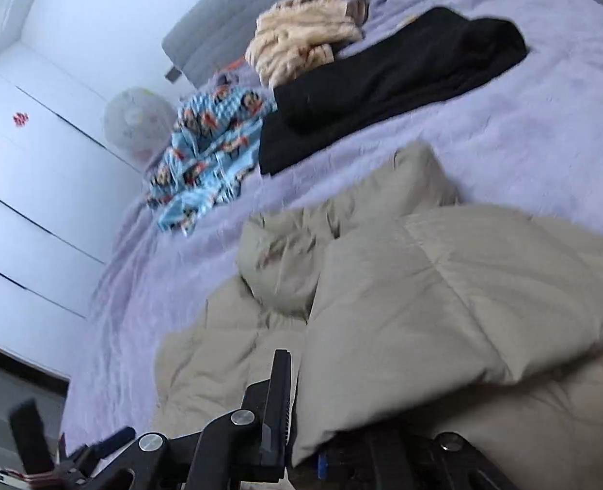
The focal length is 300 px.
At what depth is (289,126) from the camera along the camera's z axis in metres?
0.445

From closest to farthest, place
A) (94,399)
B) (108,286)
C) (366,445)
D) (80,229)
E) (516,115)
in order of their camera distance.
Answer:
(366,445), (516,115), (94,399), (108,286), (80,229)

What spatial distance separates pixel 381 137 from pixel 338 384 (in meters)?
0.349

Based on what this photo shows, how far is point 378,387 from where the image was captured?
76 millimetres

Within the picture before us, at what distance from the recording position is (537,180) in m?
0.202

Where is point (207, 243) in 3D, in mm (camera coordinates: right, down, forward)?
(-159, -5, 489)

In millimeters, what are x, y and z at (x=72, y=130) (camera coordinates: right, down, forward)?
(-1593, -884, 1548)

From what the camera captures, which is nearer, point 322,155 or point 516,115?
point 516,115

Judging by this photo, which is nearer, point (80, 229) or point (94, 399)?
point (94, 399)

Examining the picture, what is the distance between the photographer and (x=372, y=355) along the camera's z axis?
86 mm

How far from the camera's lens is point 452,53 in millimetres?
322

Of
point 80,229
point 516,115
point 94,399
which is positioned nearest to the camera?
point 516,115

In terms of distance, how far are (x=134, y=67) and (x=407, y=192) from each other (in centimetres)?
222.9

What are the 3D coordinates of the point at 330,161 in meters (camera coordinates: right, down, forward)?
(0.039, -0.115, 0.395)

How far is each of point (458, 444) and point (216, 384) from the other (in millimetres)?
277

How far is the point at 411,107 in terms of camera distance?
0.358 m

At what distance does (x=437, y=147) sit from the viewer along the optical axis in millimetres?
297

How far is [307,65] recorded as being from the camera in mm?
642

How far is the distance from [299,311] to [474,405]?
189mm

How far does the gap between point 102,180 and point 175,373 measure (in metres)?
1.947

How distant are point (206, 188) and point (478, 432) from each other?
1.964 feet

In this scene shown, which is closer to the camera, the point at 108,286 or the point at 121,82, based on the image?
the point at 108,286

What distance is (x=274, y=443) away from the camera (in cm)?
6.8
